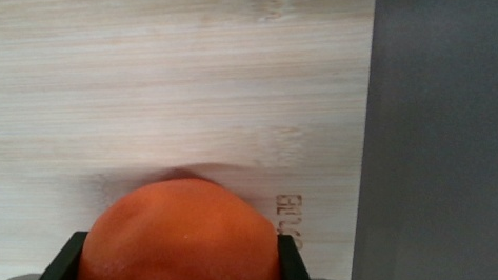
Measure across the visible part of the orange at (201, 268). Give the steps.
Physical span ~ 6.4 cm
Opposite edges: (79, 268), (278, 268)
Span in the image = 278 - 79 = 199 px
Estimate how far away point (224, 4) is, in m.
0.133
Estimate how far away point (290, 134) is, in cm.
15.1
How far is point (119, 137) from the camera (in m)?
0.158
